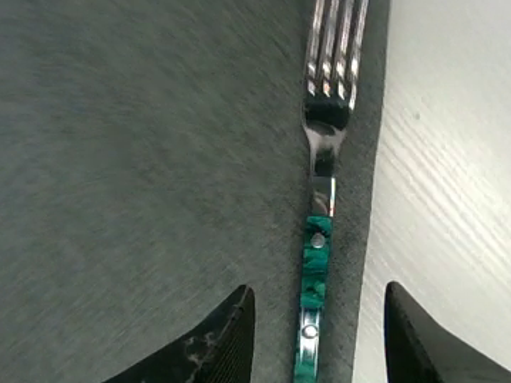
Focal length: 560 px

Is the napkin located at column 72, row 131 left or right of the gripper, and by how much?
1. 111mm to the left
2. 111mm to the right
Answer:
1
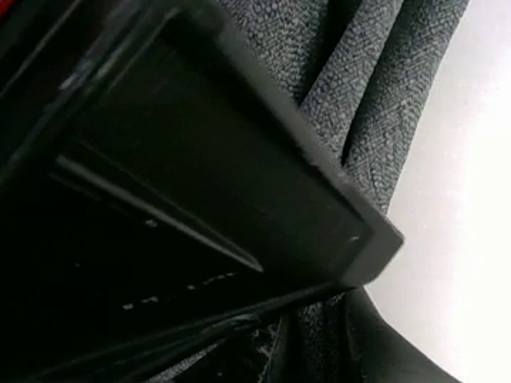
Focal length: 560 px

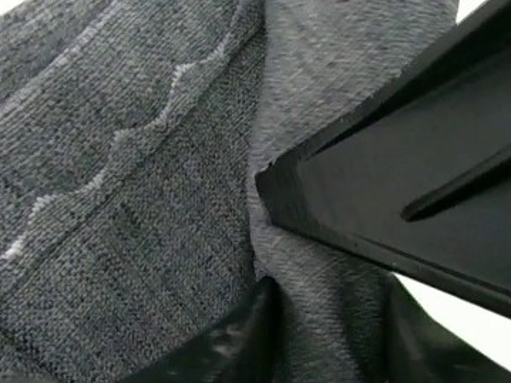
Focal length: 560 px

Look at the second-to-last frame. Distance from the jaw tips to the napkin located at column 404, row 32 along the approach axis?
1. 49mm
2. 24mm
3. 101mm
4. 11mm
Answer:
2
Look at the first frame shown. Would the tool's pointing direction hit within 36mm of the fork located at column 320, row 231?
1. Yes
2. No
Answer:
2
